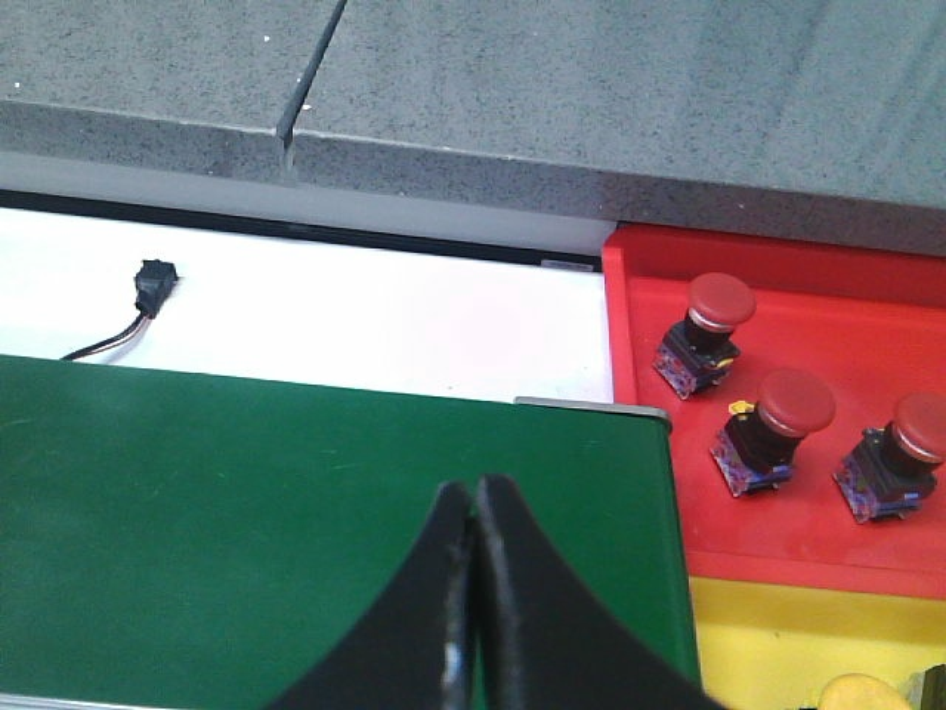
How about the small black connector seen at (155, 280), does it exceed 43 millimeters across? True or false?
False
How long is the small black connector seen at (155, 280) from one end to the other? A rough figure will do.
About 36 millimeters
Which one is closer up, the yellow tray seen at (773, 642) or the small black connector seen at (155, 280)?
The yellow tray
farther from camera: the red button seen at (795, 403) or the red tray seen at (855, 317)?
The red tray
